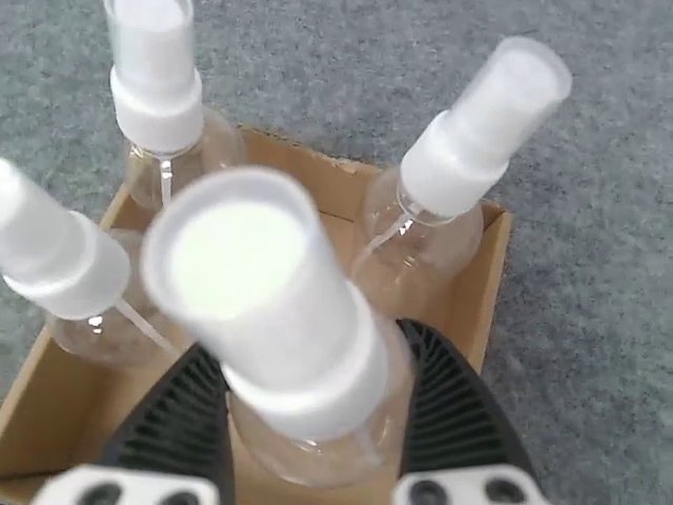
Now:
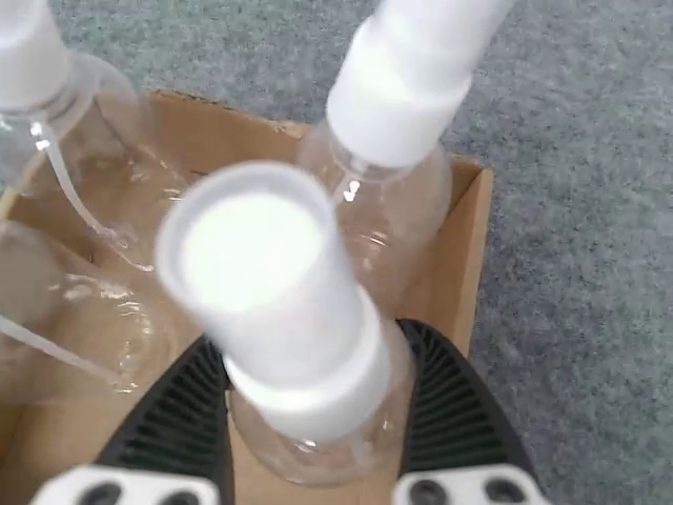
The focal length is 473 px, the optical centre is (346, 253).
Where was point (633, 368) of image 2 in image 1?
[618, 386]
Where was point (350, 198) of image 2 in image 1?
[403, 232]
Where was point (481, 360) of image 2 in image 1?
[489, 370]
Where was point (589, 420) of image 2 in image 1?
[578, 427]
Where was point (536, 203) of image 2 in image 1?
[545, 239]
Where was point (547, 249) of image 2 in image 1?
[551, 280]
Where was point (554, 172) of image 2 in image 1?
[562, 212]
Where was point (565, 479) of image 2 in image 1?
[554, 475]
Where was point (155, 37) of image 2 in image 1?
[222, 67]
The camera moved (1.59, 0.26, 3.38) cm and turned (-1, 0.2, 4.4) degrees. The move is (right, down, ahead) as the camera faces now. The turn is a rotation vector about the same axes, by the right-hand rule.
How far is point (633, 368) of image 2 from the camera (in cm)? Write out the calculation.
Match in image 1: (618, 386)
Lens distortion: small
Corrected for the turn = (618, 386) rotated by (1, -0.2, -4.4) degrees = (624, 356)
Disparity in y = 356 - 368 = -12 px
Pixels from centre = 356 - 253 = 103 px
Depth = (focal length * move down - pixels from centre * move ahead) / disparity = (473 * 0.26 - 103 * 3.38) / (-12) = (122.98 - 348.14) / (-12) = -225.16 / (-12) = 18.8 cm
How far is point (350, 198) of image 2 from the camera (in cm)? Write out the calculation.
Match in image 1: (403, 232)
Lens distortion: small
Corrected for the turn = (403, 232) rotated by (1, -0.2, -4.4) degrees = (399, 219)
Disparity in x = 399 - 350 = 49 px
Pixels from centre = 399 - 346 = 53 px
Depth = (focal length * move right - pixels from centre * move ahead) / disparity = (473 * 1.59 - 53 * 3.38) / 49 = (752.07 - 179.14) / 49 = 572.93 / 49 = 11.7 cm
